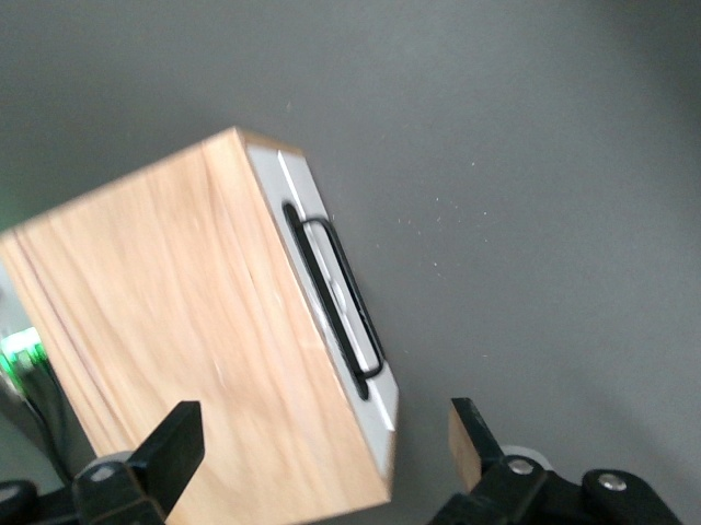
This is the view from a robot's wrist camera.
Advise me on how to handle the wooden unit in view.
Grip the handle firmly and pull it straight out, without tipping the unit.
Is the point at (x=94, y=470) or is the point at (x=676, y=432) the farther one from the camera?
Farther: the point at (x=676, y=432)
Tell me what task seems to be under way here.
The gripper seems to be moving near a drawer, probably to open or close it.
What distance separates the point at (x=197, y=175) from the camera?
Looks like 34.2 centimeters.
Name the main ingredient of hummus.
Chickpeas
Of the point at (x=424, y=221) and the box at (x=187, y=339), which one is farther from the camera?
Looks like the point at (x=424, y=221).
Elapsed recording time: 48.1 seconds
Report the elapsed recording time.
The elapsed recording time is 48.1 seconds.
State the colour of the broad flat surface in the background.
The surface is grey.
